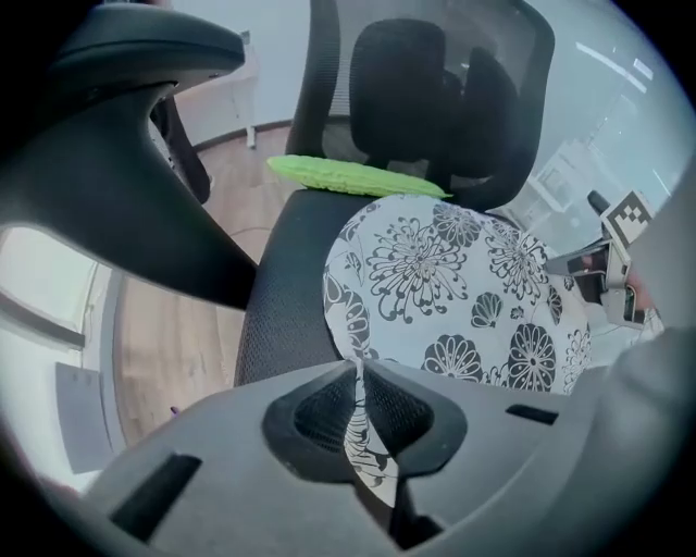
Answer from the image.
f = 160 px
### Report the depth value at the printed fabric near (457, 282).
6 in

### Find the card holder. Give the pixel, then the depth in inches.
not in view

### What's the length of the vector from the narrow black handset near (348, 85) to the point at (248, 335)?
narrow black handset not visible

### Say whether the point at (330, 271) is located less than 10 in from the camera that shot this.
yes

